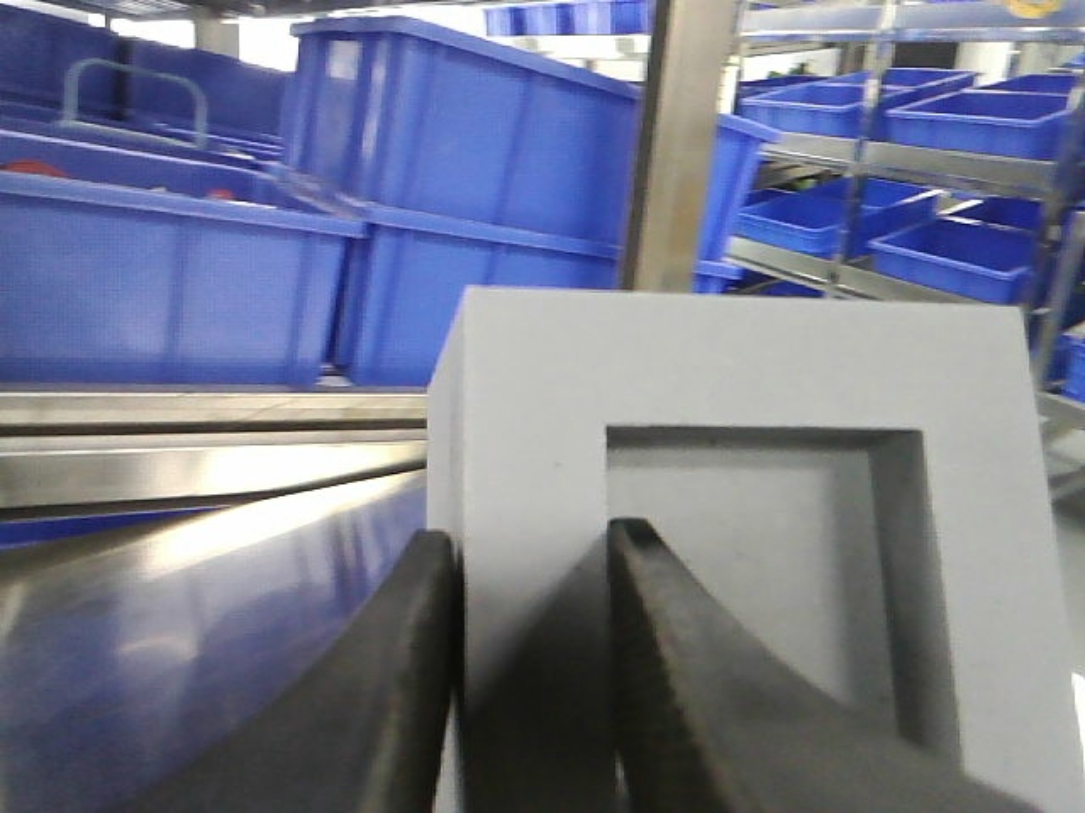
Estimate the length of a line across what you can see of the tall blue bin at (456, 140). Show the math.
True size ~ 15.6 cm
Endpoints: (444, 214), (474, 37)
Apparent size = sqrt((474 - 444)**2 + (214 - 37)**2) = 180 px
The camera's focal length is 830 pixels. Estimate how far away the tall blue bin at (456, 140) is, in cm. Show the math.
Distance = focal length * true size / apparent size = 830 * 15.6 / 180 = 71.9 cm
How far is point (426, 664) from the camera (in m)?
0.090
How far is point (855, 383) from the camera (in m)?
0.123
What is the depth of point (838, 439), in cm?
13.0
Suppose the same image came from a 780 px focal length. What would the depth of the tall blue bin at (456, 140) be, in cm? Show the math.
Distance = focal length * true size / apparent size = 780 * 15.6 / 180 = 67.6 cm
